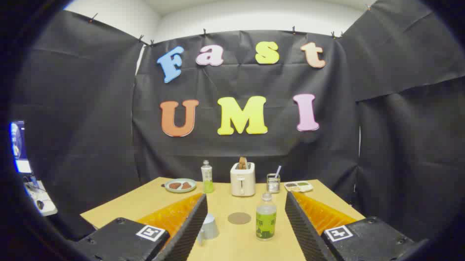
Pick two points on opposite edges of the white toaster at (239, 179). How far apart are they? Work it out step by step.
Real size ≈ 12.6 cm
Edges: (230, 179), (255, 179)
Apparent size = 255 - 230 = 25 px
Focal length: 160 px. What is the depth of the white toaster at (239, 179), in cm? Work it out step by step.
Distance from the camera = focal length * real size / apparent size = 160 * 12.6 / 25 = 80.6 cm
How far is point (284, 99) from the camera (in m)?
1.096
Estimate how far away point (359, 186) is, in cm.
92.8
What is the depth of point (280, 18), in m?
1.169
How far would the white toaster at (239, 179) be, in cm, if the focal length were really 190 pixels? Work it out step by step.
Distance from the camera = focal length * real size / apparent size = 190 * 12.6 / 25 = 95.8 cm
